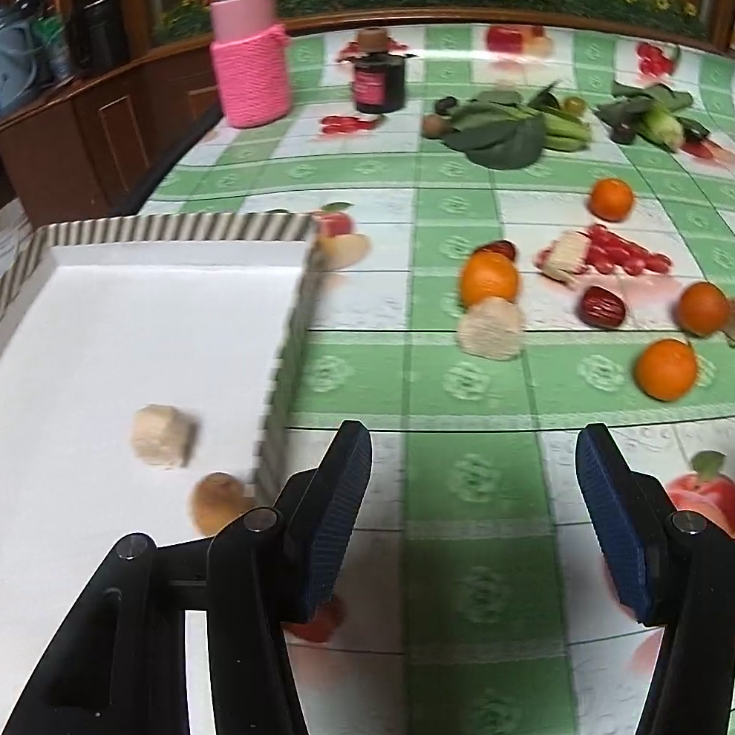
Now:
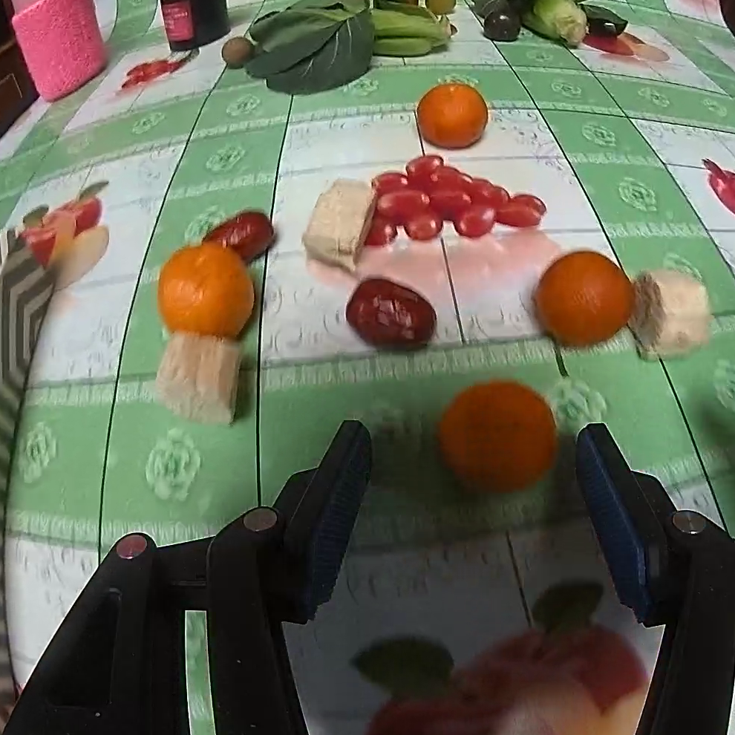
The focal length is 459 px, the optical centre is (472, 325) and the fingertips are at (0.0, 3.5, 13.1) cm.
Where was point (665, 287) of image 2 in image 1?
out of view
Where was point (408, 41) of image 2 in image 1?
[565, 139]
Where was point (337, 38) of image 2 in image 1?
[520, 131]
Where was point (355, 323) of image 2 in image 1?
[582, 311]
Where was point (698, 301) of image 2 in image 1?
out of view
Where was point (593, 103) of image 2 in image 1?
[691, 197]
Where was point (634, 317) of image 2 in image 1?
[727, 322]
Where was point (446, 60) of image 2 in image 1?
[591, 157]
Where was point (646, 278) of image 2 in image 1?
out of view
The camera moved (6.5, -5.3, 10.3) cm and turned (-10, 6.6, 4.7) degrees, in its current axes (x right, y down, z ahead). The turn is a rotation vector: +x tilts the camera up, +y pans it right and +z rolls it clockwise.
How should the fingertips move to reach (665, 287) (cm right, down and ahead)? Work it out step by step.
Same point in image 1: out of view, so can't triangulate
Estimated depth: about 13.6 cm
Right of the camera: about 6.1 cm
Down from the camera: about -1.2 cm
Offset = (right, down, depth) - fingertips = (6.1, -1.2, 13.6) - (0.0, 3.5, 13.1) = (6.1, -4.7, 0.5) cm
Between the fingers? no
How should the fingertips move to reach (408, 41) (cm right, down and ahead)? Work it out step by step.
Same point in image 1: (565, 139)
Lens distortion: too large to triangulate
Estimated depth: about 25.2 cm
Right of the camera: about -4.1 cm
Down from the camera: about -18.2 cm
Offset = (right, down, depth) - fingertips = (-4.1, -18.2, 25.2) - (0.0, 3.5, 13.1) = (-4.1, -21.7, 12.1) cm
Between the fingers? no
